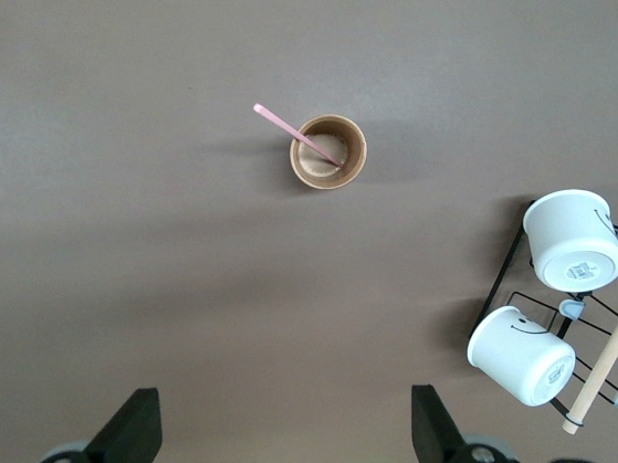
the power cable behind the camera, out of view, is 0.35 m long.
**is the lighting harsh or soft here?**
it's fairly soft, with blurry, faint shadows on the surface.

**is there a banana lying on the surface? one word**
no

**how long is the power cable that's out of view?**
the power cable is 0.35 m long.

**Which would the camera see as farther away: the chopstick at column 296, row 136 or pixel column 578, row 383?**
pixel column 578, row 383

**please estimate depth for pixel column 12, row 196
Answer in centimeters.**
58.1 cm

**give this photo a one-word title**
cups

